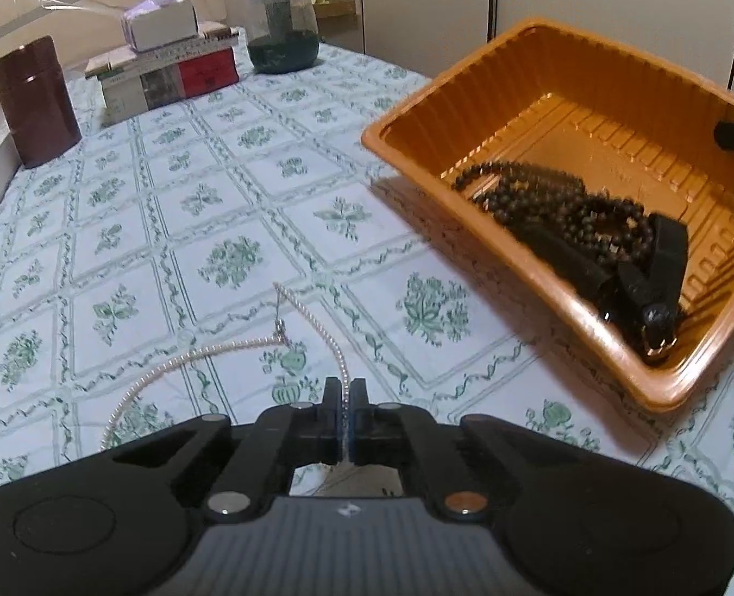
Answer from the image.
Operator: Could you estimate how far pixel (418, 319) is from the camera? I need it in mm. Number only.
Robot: 216
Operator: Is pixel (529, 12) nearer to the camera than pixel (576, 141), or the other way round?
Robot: pixel (576, 141)
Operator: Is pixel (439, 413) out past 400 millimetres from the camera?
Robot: no
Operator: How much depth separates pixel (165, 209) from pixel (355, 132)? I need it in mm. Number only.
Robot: 86
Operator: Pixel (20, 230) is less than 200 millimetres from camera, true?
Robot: no
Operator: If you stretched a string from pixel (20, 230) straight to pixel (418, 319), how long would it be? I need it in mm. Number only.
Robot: 409
